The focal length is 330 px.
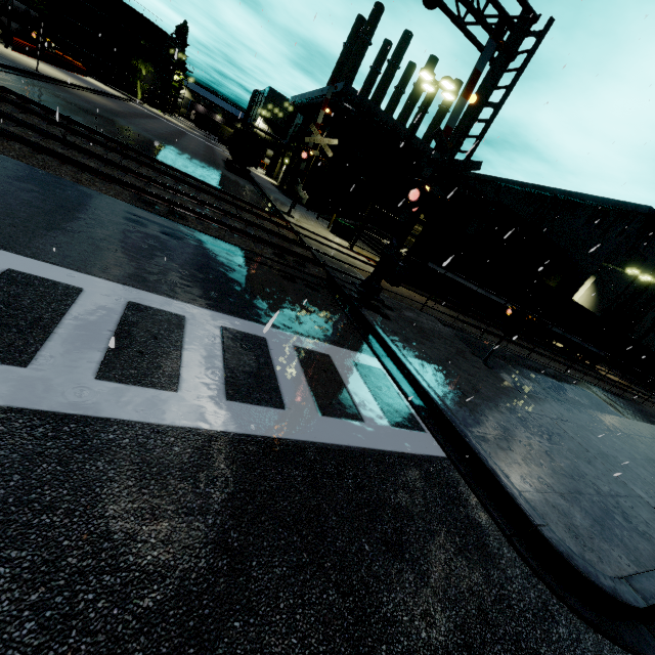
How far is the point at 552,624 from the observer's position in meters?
3.57

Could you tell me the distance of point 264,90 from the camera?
77375 mm

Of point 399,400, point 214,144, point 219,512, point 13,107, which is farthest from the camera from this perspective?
point 214,144

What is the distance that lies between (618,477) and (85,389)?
10948 millimetres

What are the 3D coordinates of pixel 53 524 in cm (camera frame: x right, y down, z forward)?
(-190, 137, 227)

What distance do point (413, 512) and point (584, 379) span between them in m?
23.8

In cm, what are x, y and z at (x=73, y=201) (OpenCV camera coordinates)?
(-558, -277, 719)

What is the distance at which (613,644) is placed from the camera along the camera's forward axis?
3.75 m

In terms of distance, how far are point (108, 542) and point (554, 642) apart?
14.4ft

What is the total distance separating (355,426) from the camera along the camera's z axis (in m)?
5.00

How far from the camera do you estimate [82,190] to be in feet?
26.2

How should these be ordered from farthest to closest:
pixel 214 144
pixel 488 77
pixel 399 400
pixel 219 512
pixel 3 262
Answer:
pixel 214 144
pixel 488 77
pixel 399 400
pixel 3 262
pixel 219 512

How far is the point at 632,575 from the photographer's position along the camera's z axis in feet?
15.1

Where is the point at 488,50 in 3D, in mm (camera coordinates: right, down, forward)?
(3799, -6525, 7719)

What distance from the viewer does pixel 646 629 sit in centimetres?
410

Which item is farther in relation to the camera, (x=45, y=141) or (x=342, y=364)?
(x=45, y=141)

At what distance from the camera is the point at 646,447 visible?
12.2 m

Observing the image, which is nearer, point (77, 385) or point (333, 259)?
point (77, 385)

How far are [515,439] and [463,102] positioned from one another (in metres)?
8.06

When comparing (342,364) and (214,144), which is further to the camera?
(214,144)

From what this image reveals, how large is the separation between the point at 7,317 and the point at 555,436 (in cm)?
1078

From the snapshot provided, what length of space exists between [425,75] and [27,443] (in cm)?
2157

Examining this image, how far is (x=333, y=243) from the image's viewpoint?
1931 cm
